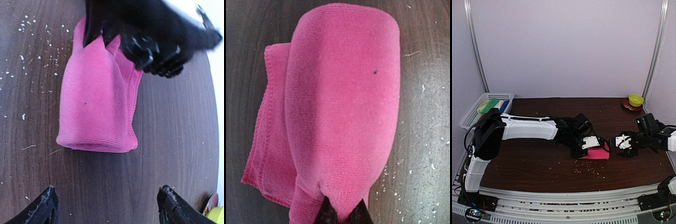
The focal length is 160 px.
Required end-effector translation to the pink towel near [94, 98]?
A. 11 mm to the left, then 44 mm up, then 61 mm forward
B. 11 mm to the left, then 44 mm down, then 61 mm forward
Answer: A
